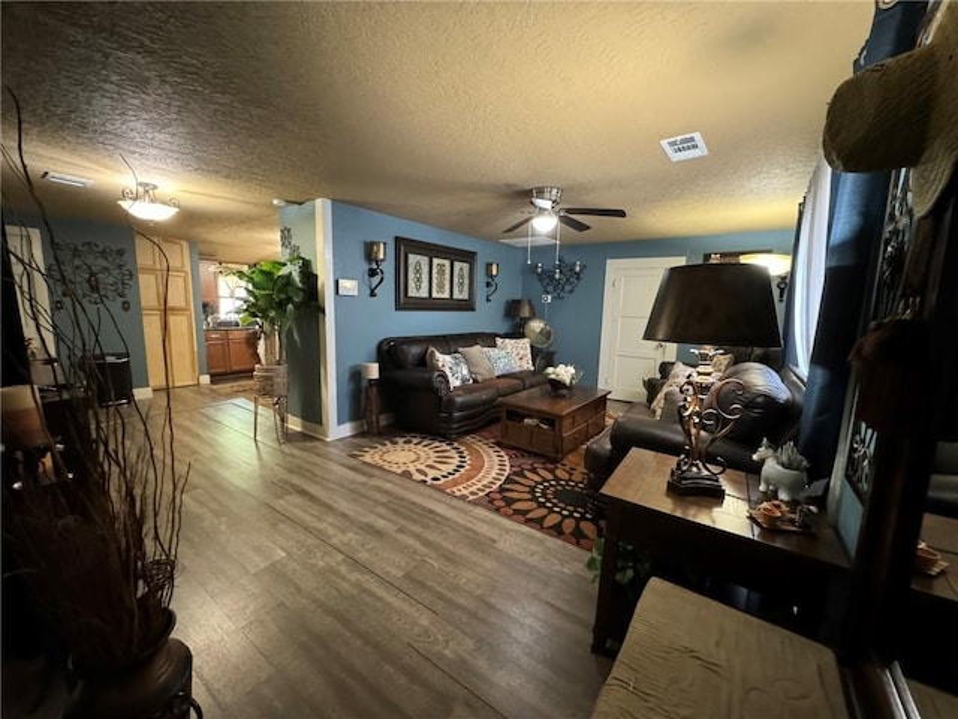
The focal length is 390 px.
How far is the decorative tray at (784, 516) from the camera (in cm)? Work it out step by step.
Opposite edges: (747, 512), (813, 522)
Actual span ≈ 20.1 cm
Span in pixels = √((813 − 747)² + (522 − 512)²) = 67 px
Depth = focal length × actual span / span in pixels = 390 × 20.1 / 67 = 117.0 cm
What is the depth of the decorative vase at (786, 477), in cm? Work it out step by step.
Opposite edges: (761, 469), (805, 490)
Actual span ≈ 15.3 cm
Span in pixels = √((805 − 761)² + (490 − 469)²) = 49 px
Depth = focal length × actual span / span in pixels = 390 × 15.3 / 49 = 121.8 cm
